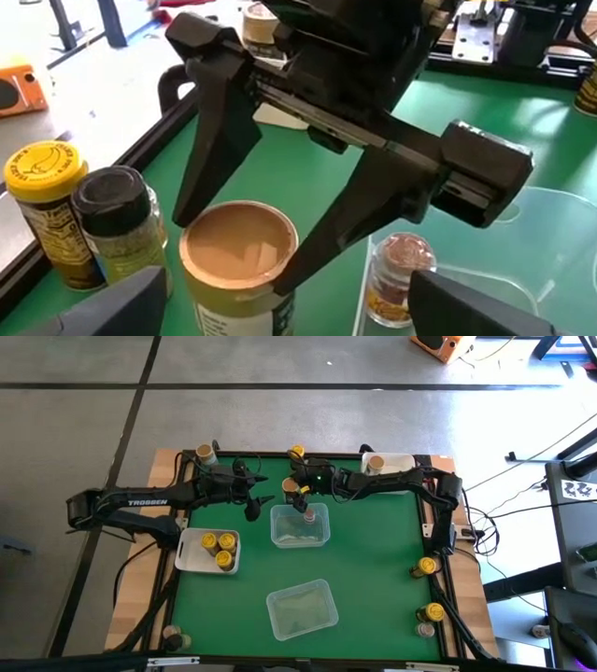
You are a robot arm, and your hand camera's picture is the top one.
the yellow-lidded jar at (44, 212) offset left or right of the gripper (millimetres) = 141 left
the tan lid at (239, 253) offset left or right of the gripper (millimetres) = 15 left
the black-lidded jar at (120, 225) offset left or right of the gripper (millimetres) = 87 left
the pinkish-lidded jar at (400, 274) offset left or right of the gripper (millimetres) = 83 right
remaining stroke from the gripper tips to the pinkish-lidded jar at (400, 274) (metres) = 0.132
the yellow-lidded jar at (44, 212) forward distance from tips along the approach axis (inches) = 5.9
